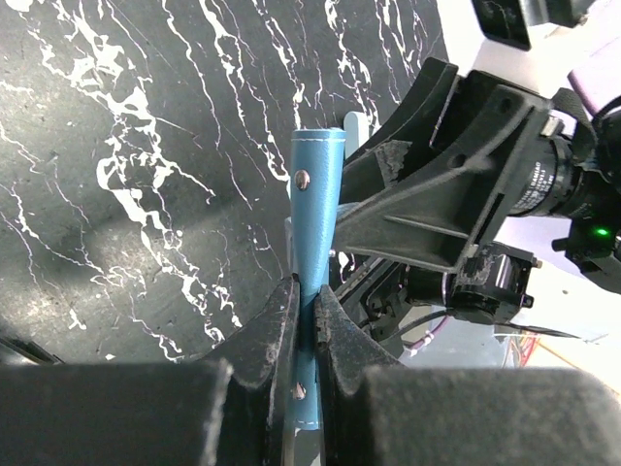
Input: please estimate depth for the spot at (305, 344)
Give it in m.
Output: 0.128 m.
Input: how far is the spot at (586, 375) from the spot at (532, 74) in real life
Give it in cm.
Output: 21.1 cm.
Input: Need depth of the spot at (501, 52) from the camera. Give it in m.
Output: 0.216 m.
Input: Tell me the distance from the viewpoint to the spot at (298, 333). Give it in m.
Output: 0.127 m.
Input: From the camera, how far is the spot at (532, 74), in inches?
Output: 8.0 in.
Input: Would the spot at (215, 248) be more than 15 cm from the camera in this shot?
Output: Yes.
